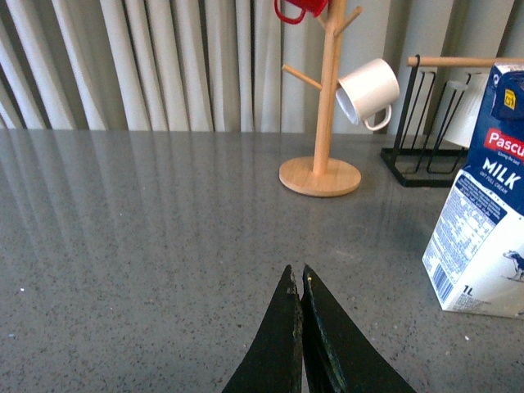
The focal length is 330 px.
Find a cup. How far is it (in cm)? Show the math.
Pixel: (368, 90)
Edge pixels: (344, 112), (397, 82)
Size in the image = √((397 - 344)² + (112 - 82)²) = 61 px
Real size ≈ 8.5 cm
Depth = focal length · real size / size in the image = 330 · 8.5 / 61 = 46.0 cm
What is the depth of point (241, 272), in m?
0.33
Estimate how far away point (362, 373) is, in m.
0.06
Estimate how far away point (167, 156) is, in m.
0.60
